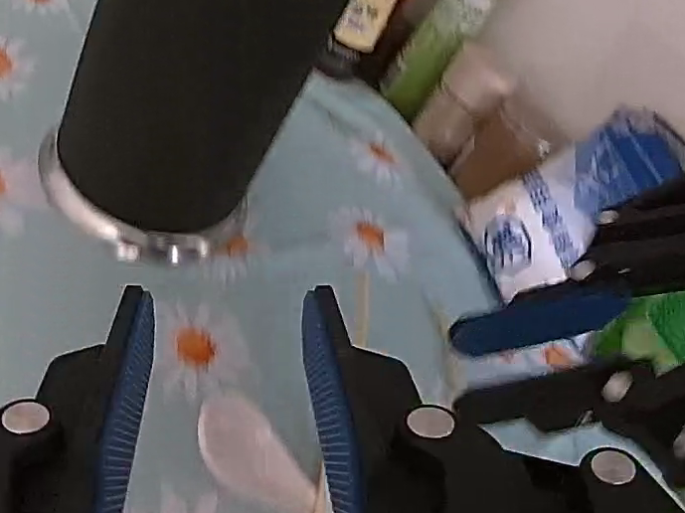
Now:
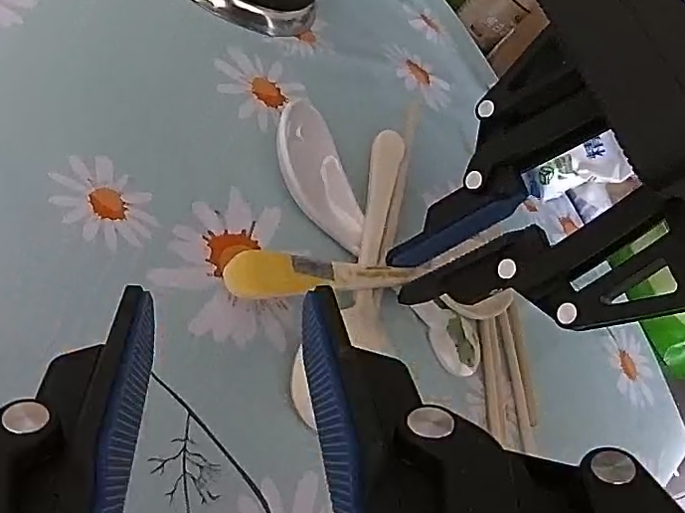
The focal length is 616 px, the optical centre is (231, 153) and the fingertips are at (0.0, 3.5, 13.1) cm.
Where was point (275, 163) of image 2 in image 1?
[201, 460]
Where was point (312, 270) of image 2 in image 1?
out of view
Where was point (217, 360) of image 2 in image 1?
out of view
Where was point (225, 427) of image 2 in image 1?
out of view
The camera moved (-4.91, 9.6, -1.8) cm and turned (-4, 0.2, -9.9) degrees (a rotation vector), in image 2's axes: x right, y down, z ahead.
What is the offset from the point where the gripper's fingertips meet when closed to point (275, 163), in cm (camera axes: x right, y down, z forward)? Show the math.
Same point in image 1: (201, 460)
Lens distortion: too large to triangulate
Depth by eye ≈ 26.7 cm
Right of the camera = (x - centre x) · depth / focal length = (275 - 231) · 26.7 / 616 = 1.9 cm
Down from the camera = (y - centre y) · depth / focal length = (163 - 153) · 26.7 / 616 = 0.4 cm
From the fingertips = (right, down, depth) - fingertips = (1.9, 0.4, 26.7) - (0.0, 3.5, 13.1) = (1.9, -3.1, 13.6) cm
Would the fingertips close on that exact spot? no
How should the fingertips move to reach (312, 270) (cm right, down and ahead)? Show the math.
Same point in image 1: out of view, so can't triangulate
Depth by eye ≈ 22.3 cm
Right of the camera = (x - centre x) · depth / focal length = (312 - 231) · 22.3 / 616 = 2.9 cm
Down from the camera = (y - centre y) · depth / focal length = (270 - 153) · 22.3 / 616 = 4.2 cm
From the fingertips = (right, down, depth) - fingertips = (2.9, 4.2, 22.3) - (0.0, 3.5, 13.1) = (2.9, 0.7, 9.2) cm
Would the fingertips close on that exact spot? no
